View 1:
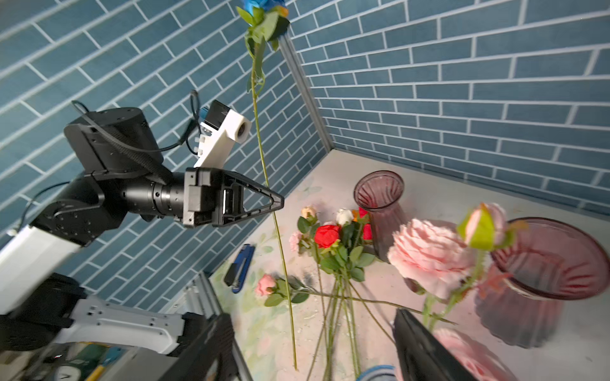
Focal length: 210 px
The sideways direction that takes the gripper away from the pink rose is left.
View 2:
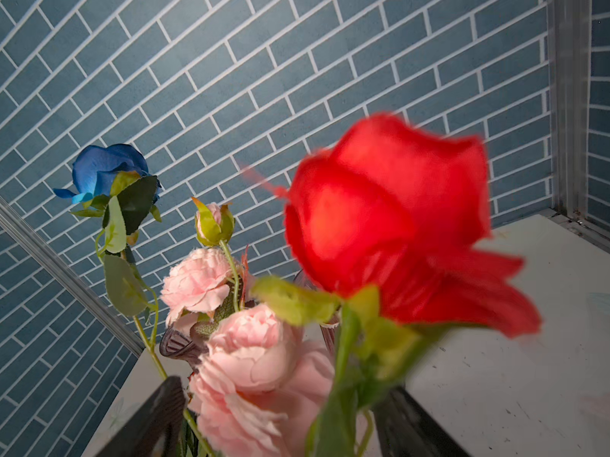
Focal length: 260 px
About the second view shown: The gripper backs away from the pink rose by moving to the right.
